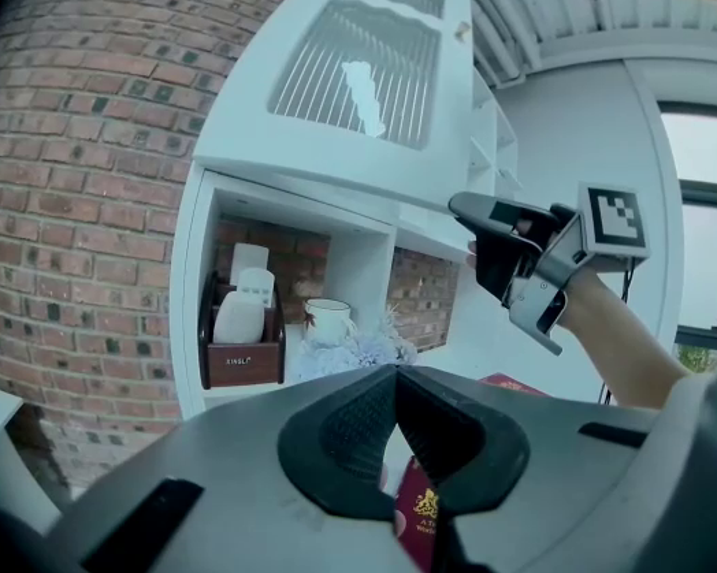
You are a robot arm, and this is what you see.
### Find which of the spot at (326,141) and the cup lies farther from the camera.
The cup

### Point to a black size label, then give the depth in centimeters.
No black size label in this image

